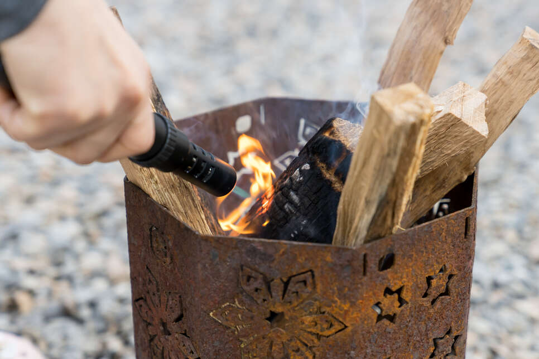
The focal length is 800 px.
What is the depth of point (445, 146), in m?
0.784
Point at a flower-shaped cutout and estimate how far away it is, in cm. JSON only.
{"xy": [389, 305], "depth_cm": 75.1}
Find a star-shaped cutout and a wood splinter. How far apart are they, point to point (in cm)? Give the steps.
Star-shaped cutout: at (438, 285), depth: about 77.4 cm
Wood splinter: at (383, 165), depth: about 66.5 cm
Offset in the image plane: about 13.3 cm
Depth offset = 77.4 - 66.5 = 10.9 cm
Total distance = sqrt(offset in the image plane^2 + depth offset^2) = sqrt(13.3^2 + 10.9^2) = 17.2 cm
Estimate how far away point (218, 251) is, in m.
0.731
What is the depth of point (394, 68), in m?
0.985
